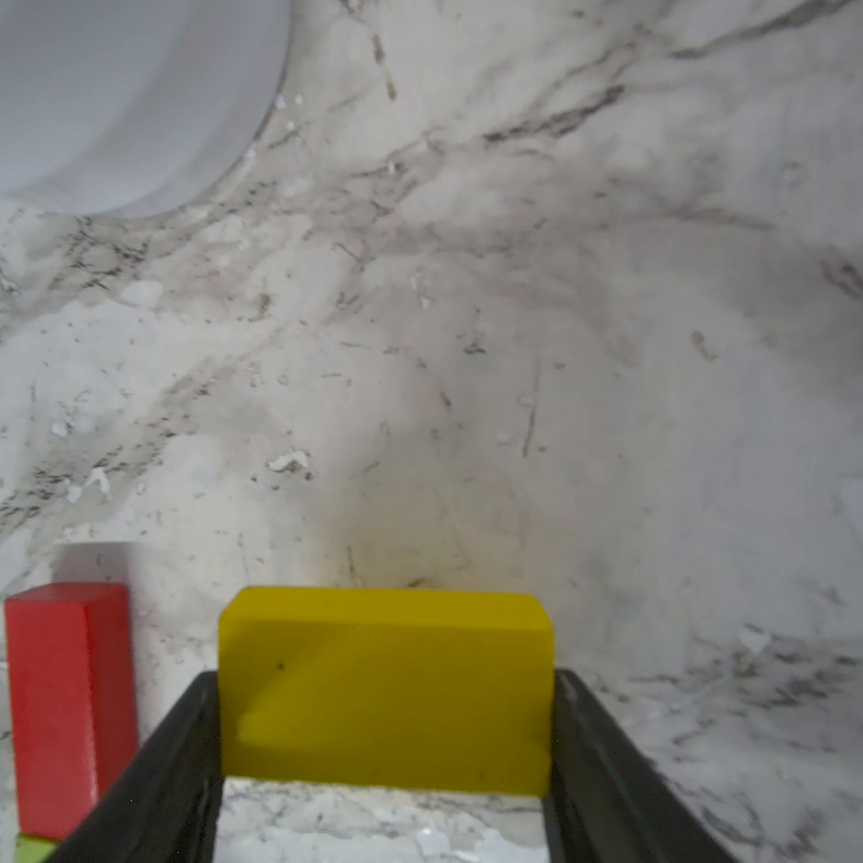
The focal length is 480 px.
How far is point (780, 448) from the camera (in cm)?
10.0
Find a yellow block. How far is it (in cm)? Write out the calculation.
Location: (377, 687)
Opposite edges: (217, 681), (552, 696)
Apparent size = √((552 − 217)² + (696 − 681)²) = 335 px
Real size ≈ 5.9 cm
Distance = focal length × real size / apparent size = 480 × 5.9 / 335 = 8.5 cm
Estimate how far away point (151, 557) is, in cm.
13.7
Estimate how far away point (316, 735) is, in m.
0.086
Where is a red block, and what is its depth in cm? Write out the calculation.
Location: (65, 621)
Opposite edges: (12, 715), (135, 706)
Apparent size = √((135 − 12)² + (715 − 706)²) = 123 px
Real size ≈ 3.2 cm
Distance = focal length × real size / apparent size = 480 × 3.2 / 123 = 12.5 cm
